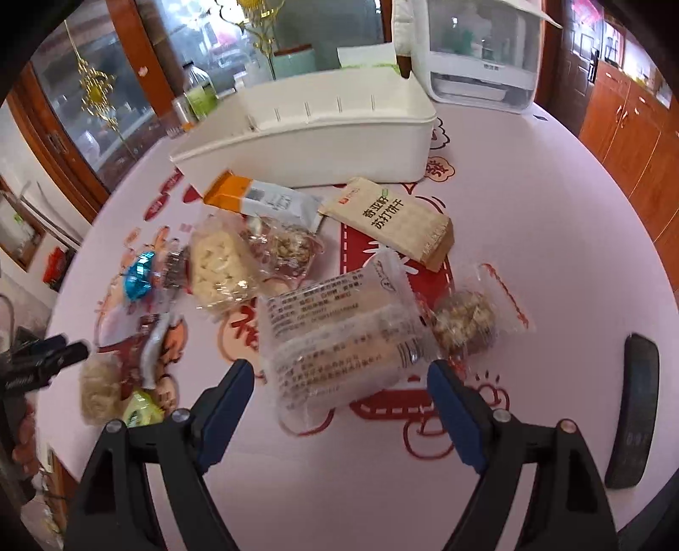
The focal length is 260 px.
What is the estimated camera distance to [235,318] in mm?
217

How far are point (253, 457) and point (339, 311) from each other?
129mm

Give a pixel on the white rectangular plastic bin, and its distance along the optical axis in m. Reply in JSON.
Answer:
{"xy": [322, 127], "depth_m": 0.206}

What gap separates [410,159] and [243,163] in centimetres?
18.0

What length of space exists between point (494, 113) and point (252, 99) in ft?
1.537

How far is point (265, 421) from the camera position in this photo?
0.560 ft

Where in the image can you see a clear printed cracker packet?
[339,335]

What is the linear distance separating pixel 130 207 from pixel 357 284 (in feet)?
1.680

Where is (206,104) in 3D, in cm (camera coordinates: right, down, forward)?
(-33.0, -46.4, 45.1)

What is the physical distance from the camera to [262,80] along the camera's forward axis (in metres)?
0.418

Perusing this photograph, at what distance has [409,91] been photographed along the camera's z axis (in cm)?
30.6

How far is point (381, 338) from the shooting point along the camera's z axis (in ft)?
0.489

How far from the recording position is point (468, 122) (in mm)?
337

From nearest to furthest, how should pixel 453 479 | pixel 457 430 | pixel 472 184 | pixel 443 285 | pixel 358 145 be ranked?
pixel 457 430 → pixel 453 479 → pixel 443 285 → pixel 358 145 → pixel 472 184

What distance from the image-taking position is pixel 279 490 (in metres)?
0.144

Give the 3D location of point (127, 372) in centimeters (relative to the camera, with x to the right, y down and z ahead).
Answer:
(-21.8, 8.3, 18.9)

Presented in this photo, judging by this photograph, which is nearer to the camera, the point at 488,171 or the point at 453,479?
the point at 453,479

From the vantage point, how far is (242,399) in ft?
0.320

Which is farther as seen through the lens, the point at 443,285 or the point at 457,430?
the point at 443,285
